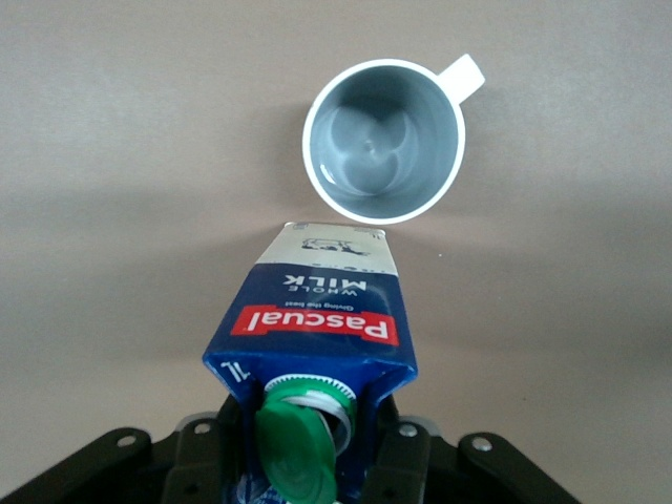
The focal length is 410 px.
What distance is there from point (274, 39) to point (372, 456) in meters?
0.268

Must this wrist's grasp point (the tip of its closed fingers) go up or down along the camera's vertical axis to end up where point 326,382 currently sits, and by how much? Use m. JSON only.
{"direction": "up", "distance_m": 0.024}

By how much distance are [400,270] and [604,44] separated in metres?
0.214

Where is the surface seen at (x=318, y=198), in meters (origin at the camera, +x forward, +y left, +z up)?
(0.306, 0.015, 0.043)

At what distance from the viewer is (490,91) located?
0.949 feet

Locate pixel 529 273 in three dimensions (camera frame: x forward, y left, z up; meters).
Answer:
(0.322, -0.151, -0.013)

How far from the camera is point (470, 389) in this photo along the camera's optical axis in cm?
34.7

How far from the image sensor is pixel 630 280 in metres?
0.324

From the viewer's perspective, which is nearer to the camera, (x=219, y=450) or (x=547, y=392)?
(x=219, y=450)

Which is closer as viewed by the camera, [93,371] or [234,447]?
[234,447]

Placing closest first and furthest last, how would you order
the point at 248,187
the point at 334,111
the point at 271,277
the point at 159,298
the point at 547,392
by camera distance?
1. the point at 271,277
2. the point at 334,111
3. the point at 248,187
4. the point at 159,298
5. the point at 547,392

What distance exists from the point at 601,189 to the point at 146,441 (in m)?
0.335

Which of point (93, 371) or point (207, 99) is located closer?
point (207, 99)

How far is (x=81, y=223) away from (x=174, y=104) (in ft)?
0.386

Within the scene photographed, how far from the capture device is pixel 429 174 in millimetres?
249

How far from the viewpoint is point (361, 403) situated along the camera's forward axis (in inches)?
5.03

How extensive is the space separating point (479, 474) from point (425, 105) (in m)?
0.199

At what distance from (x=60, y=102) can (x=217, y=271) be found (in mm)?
164

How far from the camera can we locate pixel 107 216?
0.309 metres

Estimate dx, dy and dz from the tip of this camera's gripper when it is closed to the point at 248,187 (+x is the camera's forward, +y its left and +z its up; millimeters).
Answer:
(140, 58, 114)

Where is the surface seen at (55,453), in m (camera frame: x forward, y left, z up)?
(0.360, 0.253, -0.175)

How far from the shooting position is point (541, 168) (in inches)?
11.90

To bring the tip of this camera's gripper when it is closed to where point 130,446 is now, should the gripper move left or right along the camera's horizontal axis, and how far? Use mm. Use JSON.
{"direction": "left", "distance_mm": 44}

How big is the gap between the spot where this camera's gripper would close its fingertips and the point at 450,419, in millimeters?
232

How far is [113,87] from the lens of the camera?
28.7 cm

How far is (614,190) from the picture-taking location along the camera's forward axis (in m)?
0.307

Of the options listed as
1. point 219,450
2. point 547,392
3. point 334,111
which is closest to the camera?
point 219,450
